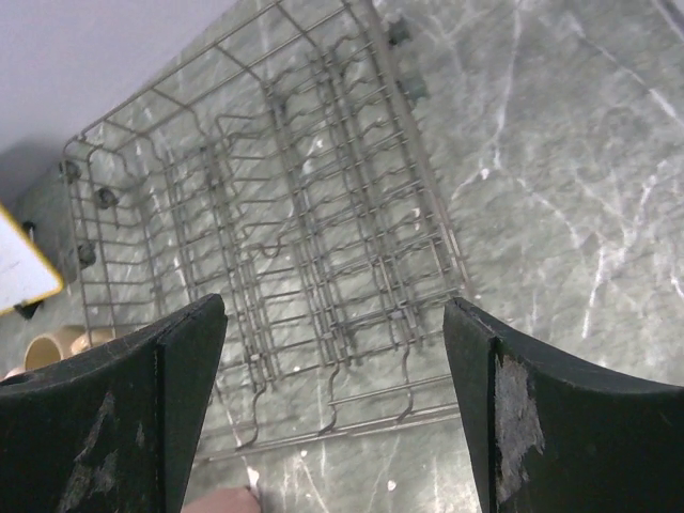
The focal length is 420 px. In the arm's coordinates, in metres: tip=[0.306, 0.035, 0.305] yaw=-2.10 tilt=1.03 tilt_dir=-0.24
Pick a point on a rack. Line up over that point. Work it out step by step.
Rack: pixel (279, 236)
Going straight down, the gripper lands at: (472, 293)
Offset right in the picture: about -0.225 m
Offset up in the picture: about 0.066 m
Picture right, in the arm's axes = (cos(yaw), sin(yaw)) = (cos(-2.10), sin(-2.10)) = (-0.505, -0.863)
Picture up, in the arm's axes = (-sin(yaw), cos(yaw)) = (0.863, -0.505)
Move = offset right * picture right + offset up * picture up = -0.225 * (-0.505, -0.863) + 0.066 * (0.863, -0.505) = (0.171, 0.161) m
Target = tip + move = (0.306, 0.035) + (0.171, 0.161) = (0.477, 0.196) m
Length of the move = sqrt(0.171^2 + 0.161^2) = 0.235 m
Lined up before moving (within 0.02 m)? 0.235 >= 0.02, so no
